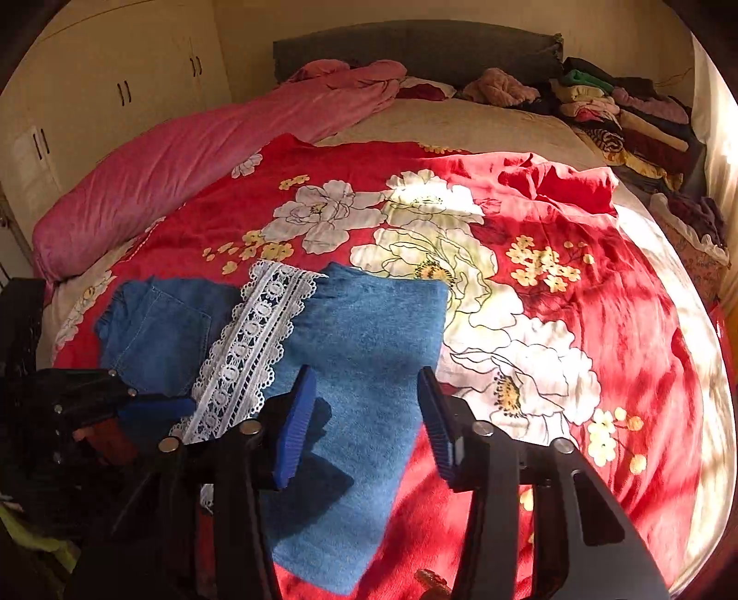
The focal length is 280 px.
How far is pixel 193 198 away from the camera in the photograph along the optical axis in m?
0.518

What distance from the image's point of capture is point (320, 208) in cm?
36.3

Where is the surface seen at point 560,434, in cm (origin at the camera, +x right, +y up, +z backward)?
(13.8, -9.3, -15.0)

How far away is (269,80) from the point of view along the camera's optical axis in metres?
1.865

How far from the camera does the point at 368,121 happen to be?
2.858ft

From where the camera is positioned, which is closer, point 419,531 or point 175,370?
point 419,531

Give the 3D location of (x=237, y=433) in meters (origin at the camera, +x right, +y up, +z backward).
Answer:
(-0.038, -0.039, -0.072)

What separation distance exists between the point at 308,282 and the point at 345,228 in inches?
4.93

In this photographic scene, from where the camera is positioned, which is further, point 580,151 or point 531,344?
point 580,151

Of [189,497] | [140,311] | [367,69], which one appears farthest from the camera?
[367,69]

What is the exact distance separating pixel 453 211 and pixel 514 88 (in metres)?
1.462

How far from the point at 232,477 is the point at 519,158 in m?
0.519

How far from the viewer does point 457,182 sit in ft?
1.289

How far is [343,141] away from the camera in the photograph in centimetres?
70.5

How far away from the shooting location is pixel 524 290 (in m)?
0.249

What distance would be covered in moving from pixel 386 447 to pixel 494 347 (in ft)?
0.369

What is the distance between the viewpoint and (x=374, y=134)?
2.389 feet

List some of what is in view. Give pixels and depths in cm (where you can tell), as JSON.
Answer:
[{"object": "dark headboard", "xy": [416, 47]}, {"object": "pants", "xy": [364, 351], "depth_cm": 19.3}, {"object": "pink quilt", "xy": [185, 166], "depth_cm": 48.6}]
